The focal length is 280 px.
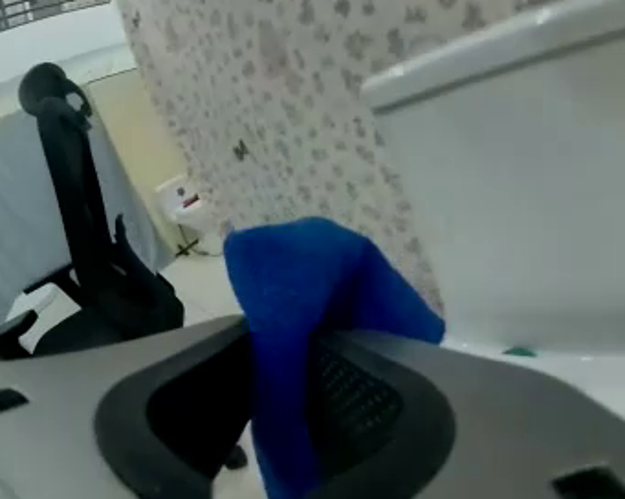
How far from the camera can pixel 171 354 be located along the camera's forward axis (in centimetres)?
7.2

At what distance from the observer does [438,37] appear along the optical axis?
0.970 feet

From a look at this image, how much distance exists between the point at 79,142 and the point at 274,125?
481 mm

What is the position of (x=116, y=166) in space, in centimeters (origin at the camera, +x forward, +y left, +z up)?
(177.8, 153.7, 59.2)

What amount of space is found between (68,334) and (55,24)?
127.66 inches

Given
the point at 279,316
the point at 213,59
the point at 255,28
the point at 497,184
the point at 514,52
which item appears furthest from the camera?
the point at 213,59

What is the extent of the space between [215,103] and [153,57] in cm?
40.7

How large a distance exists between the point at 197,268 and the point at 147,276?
1295 millimetres

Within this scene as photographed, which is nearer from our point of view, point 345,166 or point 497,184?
point 497,184

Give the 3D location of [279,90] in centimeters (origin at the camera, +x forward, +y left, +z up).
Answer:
(52.9, 6.8, 34.2)

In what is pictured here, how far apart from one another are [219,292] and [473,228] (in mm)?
1478

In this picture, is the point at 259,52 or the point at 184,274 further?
the point at 184,274

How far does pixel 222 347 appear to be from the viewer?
0.270 feet

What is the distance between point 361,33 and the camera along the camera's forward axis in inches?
13.74

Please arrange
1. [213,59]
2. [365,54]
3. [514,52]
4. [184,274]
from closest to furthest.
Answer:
[514,52], [365,54], [213,59], [184,274]

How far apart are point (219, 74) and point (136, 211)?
1778 millimetres

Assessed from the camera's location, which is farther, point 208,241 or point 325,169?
point 208,241

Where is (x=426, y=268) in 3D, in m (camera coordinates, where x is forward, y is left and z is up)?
(0.588, -0.242, -0.046)

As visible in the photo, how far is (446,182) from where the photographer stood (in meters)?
0.213

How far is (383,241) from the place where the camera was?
0.620m

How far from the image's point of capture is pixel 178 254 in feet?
7.374

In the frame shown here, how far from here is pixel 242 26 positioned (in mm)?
464

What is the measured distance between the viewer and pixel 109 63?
1.963 m
